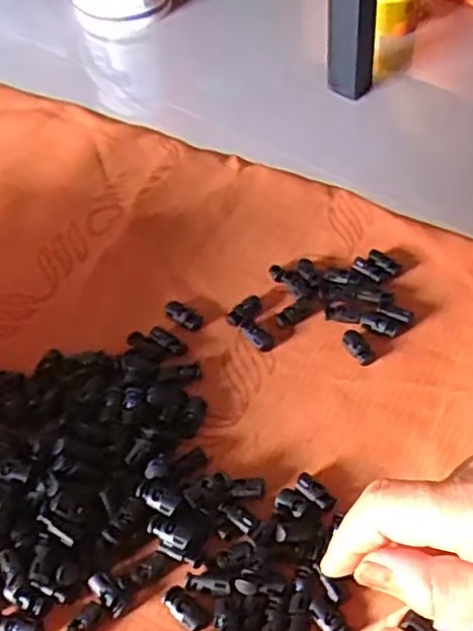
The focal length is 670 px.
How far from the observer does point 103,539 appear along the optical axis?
380 millimetres

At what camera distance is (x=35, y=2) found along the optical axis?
1776 millimetres

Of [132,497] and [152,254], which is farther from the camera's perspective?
[152,254]

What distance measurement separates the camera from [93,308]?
0.50 metres

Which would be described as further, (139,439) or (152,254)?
(152,254)

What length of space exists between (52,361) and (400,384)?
236 millimetres

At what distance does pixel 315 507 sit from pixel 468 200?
155.5 centimetres

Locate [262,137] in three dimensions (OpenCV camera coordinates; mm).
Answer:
(73, -406, 1636)

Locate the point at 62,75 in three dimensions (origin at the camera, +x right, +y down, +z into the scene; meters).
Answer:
(-0.419, -0.587, 1.866)

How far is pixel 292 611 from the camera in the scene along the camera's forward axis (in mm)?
346

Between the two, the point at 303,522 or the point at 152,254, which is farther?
the point at 152,254

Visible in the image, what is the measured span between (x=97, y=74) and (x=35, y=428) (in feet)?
4.92

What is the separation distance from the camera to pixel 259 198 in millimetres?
573

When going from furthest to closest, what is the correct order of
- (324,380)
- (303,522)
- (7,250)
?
(7,250) > (324,380) > (303,522)

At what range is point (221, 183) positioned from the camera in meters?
0.58

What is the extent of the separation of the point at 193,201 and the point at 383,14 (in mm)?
1231

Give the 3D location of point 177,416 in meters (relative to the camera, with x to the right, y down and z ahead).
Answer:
(-0.036, 0.067, 0.434)

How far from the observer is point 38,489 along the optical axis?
39.5cm

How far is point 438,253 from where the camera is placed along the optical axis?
0.52 metres

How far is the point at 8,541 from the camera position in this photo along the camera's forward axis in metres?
0.38

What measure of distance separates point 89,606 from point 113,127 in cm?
41.7

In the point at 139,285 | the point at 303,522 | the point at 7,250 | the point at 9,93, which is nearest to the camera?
the point at 303,522

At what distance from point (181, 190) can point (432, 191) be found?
4.293 feet
